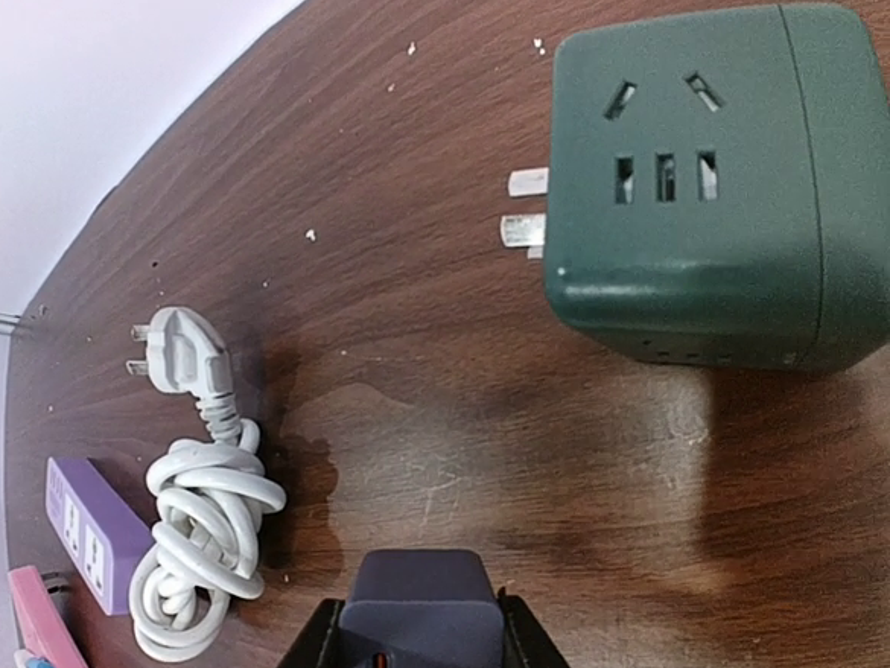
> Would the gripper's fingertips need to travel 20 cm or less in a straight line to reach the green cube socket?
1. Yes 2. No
1. Yes
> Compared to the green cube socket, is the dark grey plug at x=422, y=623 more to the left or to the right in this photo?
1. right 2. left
2. left
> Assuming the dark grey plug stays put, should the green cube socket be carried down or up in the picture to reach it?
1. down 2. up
1. down
